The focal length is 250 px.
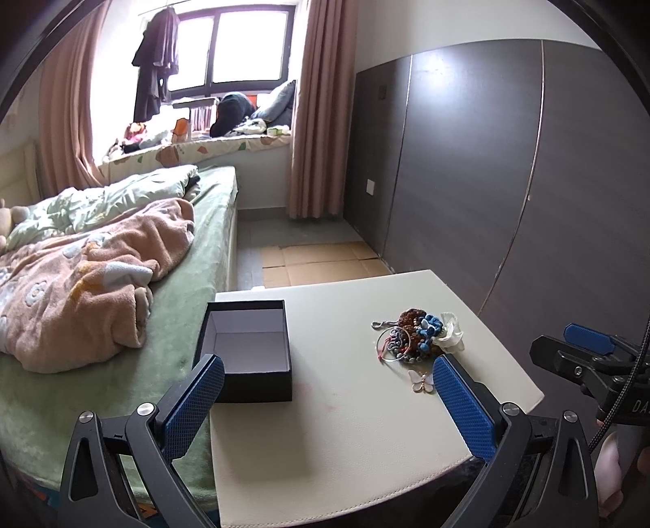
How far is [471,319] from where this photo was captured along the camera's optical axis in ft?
1.28

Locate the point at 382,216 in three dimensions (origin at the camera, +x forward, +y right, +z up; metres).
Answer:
(1.383, 0.316, 0.379)

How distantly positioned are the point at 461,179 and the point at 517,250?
34.1 cm

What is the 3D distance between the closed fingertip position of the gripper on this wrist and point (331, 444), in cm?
16.0

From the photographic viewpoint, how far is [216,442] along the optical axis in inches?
8.03

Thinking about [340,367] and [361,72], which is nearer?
[340,367]

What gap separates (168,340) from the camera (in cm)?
30.7

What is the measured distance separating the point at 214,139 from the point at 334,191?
96.3 cm

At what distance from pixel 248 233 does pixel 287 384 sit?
152.9 centimetres

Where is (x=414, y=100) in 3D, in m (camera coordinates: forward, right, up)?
(0.894, 0.409, 0.858)

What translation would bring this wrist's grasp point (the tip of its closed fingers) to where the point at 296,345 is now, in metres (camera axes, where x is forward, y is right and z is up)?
(0.203, -0.042, -0.051)

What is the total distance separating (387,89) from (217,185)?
105.8cm

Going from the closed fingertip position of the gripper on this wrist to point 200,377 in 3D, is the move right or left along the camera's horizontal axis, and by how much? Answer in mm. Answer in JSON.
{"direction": "left", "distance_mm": 49}

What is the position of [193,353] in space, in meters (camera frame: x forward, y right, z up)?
(0.299, -0.184, -0.098)

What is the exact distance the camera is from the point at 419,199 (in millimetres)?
1034

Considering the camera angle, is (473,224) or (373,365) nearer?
(373,365)

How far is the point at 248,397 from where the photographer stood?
24.3 cm

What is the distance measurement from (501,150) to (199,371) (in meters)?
0.89

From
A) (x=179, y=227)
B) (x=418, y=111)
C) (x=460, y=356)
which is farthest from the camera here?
(x=418, y=111)

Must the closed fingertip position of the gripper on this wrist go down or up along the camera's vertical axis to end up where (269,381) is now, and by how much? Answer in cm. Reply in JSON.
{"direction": "down", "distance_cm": 6.4}

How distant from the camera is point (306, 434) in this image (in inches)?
8.98

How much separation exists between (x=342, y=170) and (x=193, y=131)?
150.0cm

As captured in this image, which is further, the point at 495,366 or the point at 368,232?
the point at 368,232

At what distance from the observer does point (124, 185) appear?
2.342 feet

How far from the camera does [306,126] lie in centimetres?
139.0

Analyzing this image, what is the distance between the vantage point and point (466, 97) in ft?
2.02

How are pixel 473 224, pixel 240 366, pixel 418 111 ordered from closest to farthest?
pixel 240 366
pixel 473 224
pixel 418 111
